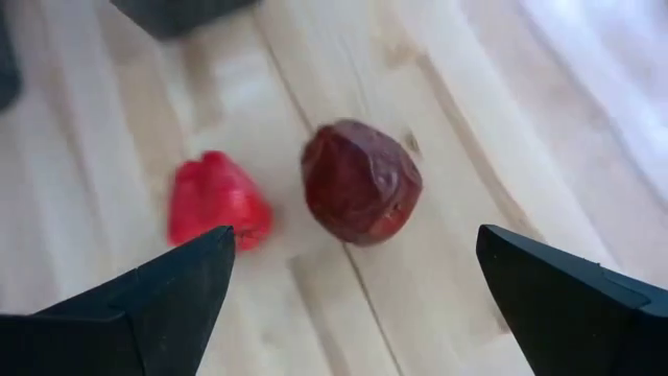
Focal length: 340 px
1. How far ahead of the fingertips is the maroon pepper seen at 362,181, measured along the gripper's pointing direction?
approximately 90 mm
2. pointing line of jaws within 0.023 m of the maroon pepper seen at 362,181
yes
